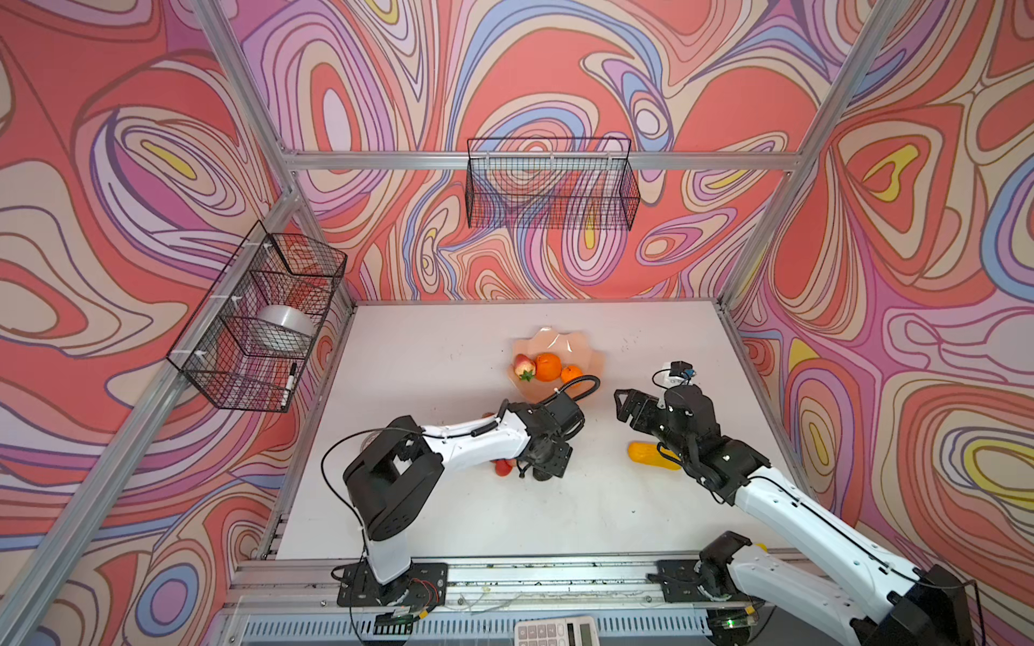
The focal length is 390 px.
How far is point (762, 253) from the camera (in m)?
1.111
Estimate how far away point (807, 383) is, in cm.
93.5
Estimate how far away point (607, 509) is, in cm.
84.3
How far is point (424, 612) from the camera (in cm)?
71.1
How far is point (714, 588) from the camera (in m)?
0.663
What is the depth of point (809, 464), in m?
0.917
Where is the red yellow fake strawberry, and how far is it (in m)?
(523, 367), 0.990 m
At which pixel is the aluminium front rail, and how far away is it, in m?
(585, 584), 0.760 m
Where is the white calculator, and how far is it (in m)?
(551, 627), 0.687 m
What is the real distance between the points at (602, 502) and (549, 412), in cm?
29.8
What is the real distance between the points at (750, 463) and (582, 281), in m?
0.769
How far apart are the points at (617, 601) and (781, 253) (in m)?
0.933
